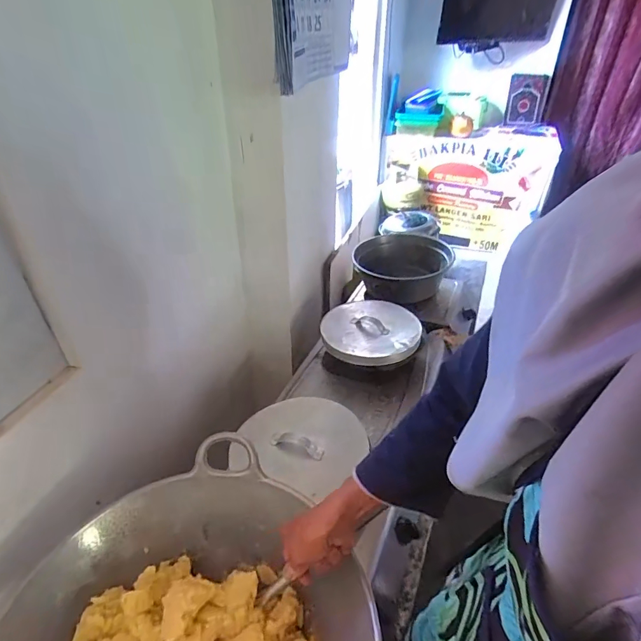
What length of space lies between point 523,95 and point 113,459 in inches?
104.47

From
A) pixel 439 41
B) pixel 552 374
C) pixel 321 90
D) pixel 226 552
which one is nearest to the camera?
pixel 552 374

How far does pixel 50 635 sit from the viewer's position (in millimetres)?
523

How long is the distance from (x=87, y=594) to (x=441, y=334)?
94.5cm

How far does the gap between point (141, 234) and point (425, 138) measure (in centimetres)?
182.1

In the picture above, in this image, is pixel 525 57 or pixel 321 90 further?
pixel 525 57

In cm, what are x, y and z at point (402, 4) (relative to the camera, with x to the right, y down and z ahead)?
(37.7, -145.7, 195.1)

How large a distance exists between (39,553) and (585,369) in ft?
2.595

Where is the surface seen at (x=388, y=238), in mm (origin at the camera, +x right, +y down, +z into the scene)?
(226, -270, 1395)

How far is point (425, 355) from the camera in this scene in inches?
40.63

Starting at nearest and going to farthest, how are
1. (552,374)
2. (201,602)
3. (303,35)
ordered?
(552,374) → (201,602) → (303,35)

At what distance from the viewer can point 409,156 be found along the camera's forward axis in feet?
7.729

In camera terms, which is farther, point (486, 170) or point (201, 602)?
point (486, 170)

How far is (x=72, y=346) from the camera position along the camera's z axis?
69.5 cm

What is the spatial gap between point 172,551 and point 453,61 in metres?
2.519

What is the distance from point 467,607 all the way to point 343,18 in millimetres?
1128

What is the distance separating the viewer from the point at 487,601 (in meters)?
0.349

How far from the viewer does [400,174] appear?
238.1 centimetres

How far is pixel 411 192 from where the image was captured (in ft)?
7.967

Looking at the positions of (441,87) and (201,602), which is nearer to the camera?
(201,602)

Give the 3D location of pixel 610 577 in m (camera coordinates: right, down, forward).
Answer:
(0.127, 0.113, 0.185)

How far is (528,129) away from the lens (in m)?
2.406

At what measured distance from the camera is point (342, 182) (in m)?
2.375
